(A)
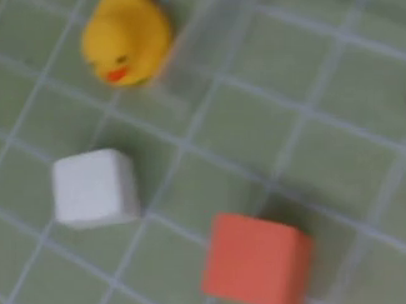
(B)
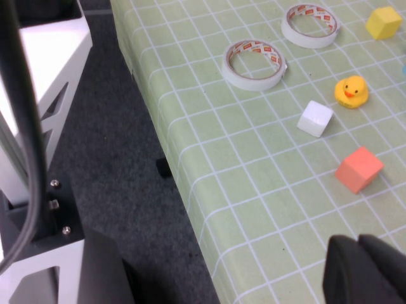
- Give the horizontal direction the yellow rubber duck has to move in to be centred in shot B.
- Left.
